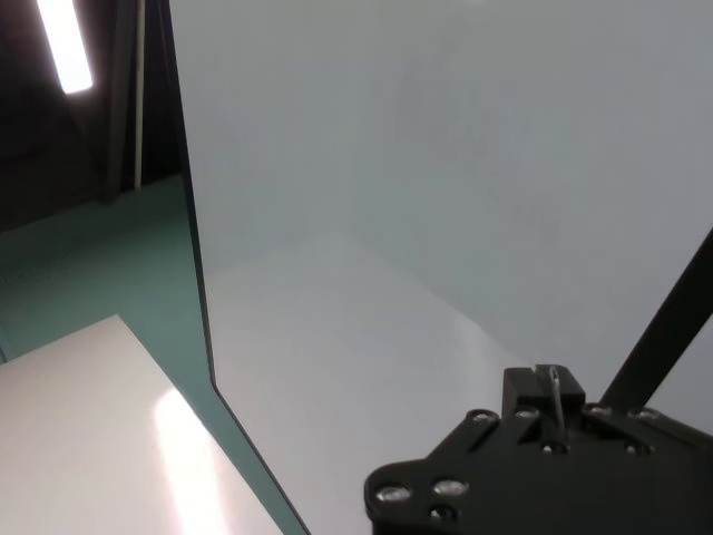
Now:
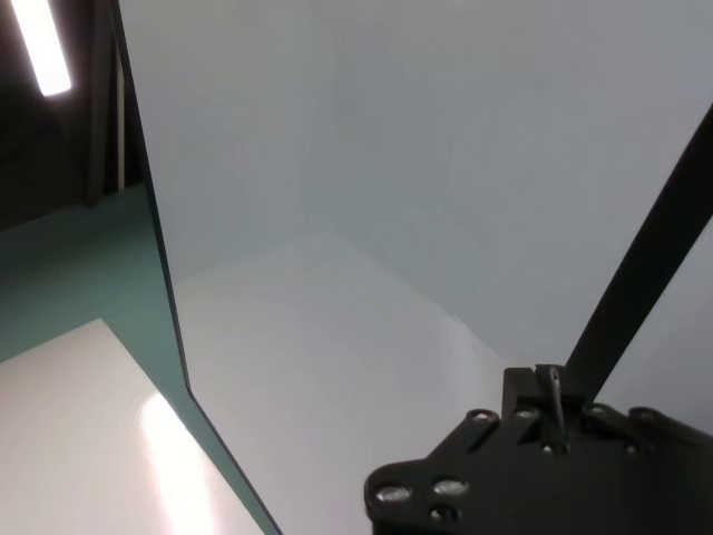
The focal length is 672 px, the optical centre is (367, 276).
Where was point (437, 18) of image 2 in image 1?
[512, 21]
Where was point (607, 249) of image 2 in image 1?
[676, 243]
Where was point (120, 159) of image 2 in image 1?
[138, 158]
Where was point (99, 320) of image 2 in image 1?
[115, 317]
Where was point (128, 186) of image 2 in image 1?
[145, 184]
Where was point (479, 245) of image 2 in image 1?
[542, 240]
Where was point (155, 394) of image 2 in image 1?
[171, 389]
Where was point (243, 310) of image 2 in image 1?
[280, 305]
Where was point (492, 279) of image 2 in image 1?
[554, 272]
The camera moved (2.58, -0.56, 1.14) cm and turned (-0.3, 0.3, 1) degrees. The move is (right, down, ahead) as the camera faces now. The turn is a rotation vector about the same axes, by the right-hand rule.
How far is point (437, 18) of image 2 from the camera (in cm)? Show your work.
In image 1: (512, 21)
Lens distortion: small
Corrected for the turn = (512, 21) rotated by (0.3, -0.3, -1) degrees = (504, 15)
Parallax in x = 504 - 437 = 67 px
Pixels from centre = 504 - 367 = 137 px
Depth = (focal length × move right - pixels from centre × move ahead) / parallax = (672 × 2.58 - 137 × 1.14) / 67 = (1733.76 - 156.18) / 67 = 1577.58 / 67 = 23.5 cm
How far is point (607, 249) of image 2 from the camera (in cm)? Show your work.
In image 1: (676, 243)
Lens distortion: small
Corrected for the turn = (676, 243) rotated by (0.3, -0.3, -1) degrees = (671, 234)
Parallax in x = 671 - 607 = 64 px
Pixels from centre = 671 - 367 = 304 px
Depth = (focal length × move right - pixels from centre × move ahead) / parallax = (672 × 2.58 - 304 × 1.14) / 64 = (1733.76 - 346.56) / 64 = 1387.2 / 64 = 21.7 cm
